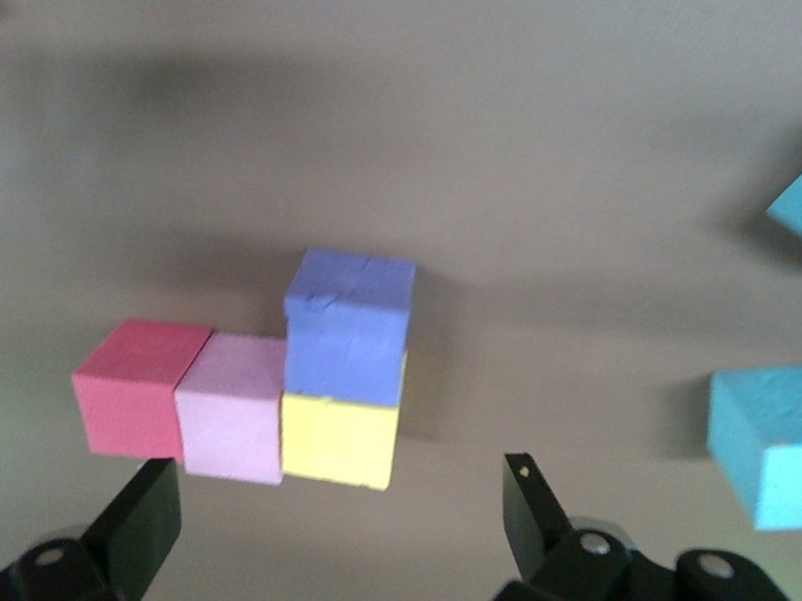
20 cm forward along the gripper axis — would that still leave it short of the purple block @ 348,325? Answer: No
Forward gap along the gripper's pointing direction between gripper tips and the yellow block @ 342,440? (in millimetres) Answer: About 133 mm
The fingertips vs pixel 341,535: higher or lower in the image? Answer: Higher
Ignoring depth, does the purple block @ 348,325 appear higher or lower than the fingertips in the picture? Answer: Higher
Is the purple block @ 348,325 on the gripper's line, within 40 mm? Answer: Yes
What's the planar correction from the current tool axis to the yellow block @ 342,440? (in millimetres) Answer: 8 mm left / 54 mm down
